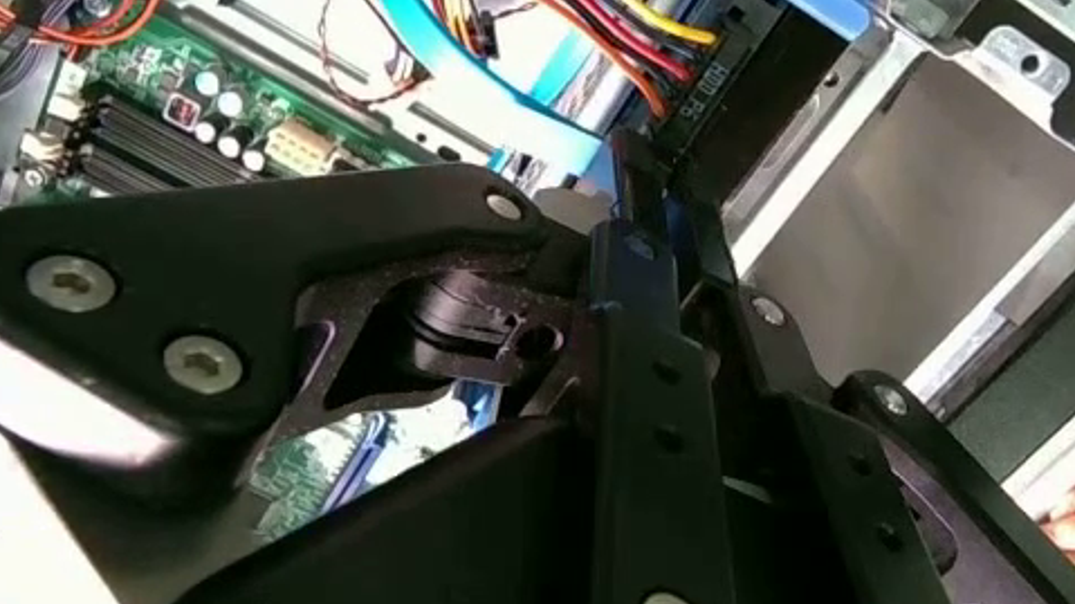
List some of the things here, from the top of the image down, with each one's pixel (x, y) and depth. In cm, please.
- green circuit board: [162, 61]; 30.2 cm
- green circuit board: [299, 477]; 38.3 cm

